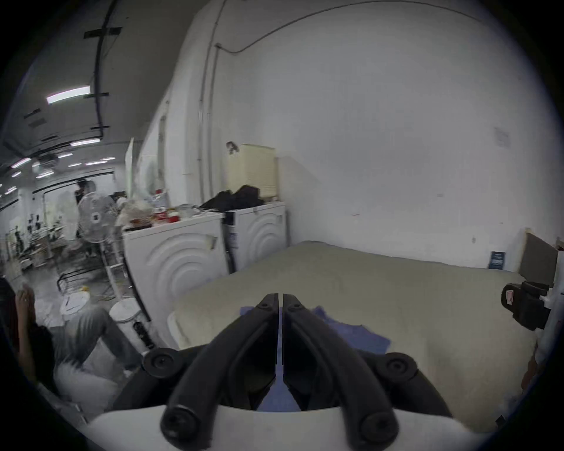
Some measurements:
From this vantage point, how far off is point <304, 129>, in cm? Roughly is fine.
The camera is 129 cm from point <304, 129>.
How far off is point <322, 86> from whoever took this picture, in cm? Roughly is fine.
The camera is 107 cm from point <322, 86>.
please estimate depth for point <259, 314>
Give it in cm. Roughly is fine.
I'd say 8 cm.
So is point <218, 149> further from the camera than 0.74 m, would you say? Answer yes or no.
Yes
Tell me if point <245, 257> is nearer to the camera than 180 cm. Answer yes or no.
Yes
